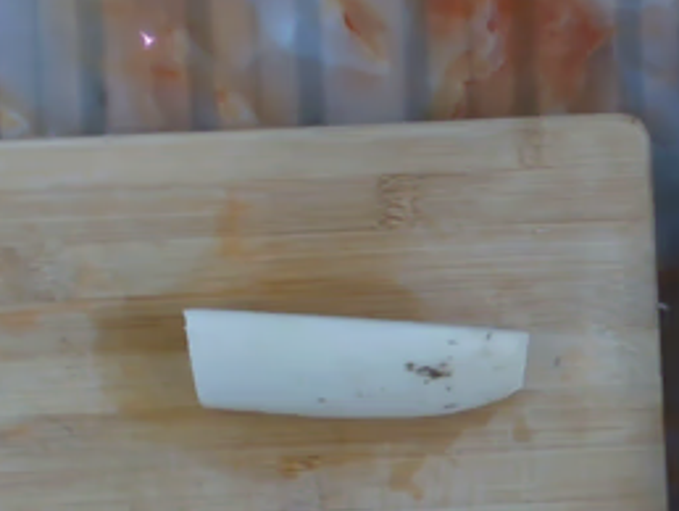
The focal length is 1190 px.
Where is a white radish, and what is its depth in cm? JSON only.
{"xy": [314, 367], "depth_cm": 39.6}
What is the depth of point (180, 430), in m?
0.427
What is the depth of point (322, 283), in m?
0.428
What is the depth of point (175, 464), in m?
0.427
